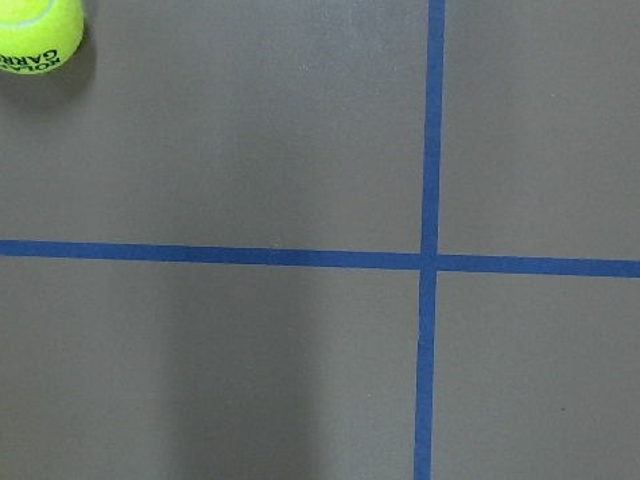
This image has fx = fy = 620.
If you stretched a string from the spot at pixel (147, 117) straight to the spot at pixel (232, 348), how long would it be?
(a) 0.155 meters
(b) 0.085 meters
(a) 0.155 meters

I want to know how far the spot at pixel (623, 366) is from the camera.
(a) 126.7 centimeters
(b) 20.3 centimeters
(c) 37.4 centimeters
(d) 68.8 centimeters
(c) 37.4 centimeters

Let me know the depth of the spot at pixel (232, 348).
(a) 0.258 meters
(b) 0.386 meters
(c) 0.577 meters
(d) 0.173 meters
(b) 0.386 meters

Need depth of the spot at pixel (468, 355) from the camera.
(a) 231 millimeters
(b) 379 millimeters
(b) 379 millimeters

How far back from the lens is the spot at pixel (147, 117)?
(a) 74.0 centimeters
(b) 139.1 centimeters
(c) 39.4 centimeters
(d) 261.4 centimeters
(c) 39.4 centimeters

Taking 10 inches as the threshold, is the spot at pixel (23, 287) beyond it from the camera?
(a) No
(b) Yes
(b) Yes

